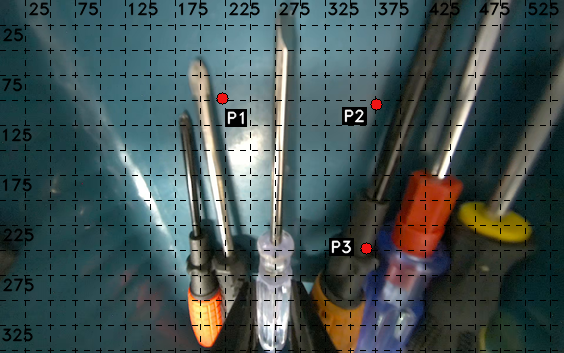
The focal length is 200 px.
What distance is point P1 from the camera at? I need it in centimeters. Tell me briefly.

7.2 centimetres.

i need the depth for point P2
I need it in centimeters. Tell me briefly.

Estimated at 6.7 centimetres.

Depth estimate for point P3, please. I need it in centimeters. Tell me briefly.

It's about 7.6 centimetres away.

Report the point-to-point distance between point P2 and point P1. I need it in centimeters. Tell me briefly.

It's about 5.4 centimetres.

